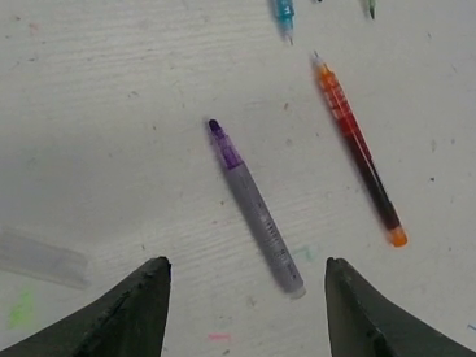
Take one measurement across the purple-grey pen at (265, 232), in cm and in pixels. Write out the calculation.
Real size ≈ 10.8 cm
Endpoints: (210, 121), (298, 296)
Apparent size = √((298 − 210)² + (296 − 121)²) = 196 px
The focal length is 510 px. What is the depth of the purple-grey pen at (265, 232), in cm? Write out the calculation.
Depth = focal length × real size / apparent size = 510 × 10.8 / 196 = 28.1 cm
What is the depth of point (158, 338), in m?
0.128
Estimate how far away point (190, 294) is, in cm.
25.6
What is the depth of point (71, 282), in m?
0.232
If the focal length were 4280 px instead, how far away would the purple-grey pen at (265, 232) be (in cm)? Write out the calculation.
Depth = focal length × real size / apparent size = 4280 × 10.8 / 196 = 235.8 cm
